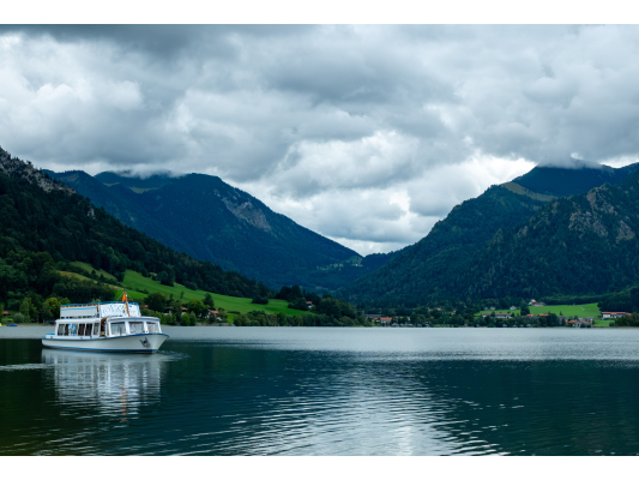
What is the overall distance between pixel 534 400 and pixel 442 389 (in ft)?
27.6

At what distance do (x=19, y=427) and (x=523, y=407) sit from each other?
32.3m

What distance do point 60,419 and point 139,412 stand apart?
4.86m

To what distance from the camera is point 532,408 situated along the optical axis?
45049mm

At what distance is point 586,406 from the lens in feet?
153

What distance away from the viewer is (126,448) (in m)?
30.9

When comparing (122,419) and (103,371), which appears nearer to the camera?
(122,419)

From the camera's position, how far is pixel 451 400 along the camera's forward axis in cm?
4860

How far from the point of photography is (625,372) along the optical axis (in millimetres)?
72983

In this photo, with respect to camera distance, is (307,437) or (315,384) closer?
(307,437)

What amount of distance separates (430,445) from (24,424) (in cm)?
2232

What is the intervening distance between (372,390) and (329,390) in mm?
3565

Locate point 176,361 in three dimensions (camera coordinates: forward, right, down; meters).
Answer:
(78.67, -17.34, 14.79)

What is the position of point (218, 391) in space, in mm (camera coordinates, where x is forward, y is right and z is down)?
(51006, -7929, 11940)

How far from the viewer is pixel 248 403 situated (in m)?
45.1

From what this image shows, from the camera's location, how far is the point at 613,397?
168 feet

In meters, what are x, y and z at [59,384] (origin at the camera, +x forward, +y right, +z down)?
(54.35, -21.90, 12.17)

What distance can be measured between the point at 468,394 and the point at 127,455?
30.9 metres

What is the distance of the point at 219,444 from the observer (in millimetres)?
32113

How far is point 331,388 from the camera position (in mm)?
54897

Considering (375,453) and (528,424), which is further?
(528,424)

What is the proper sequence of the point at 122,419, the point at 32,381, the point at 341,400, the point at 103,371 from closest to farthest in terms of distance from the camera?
the point at 122,419 → the point at 341,400 → the point at 32,381 → the point at 103,371

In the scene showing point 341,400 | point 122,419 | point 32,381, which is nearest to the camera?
point 122,419
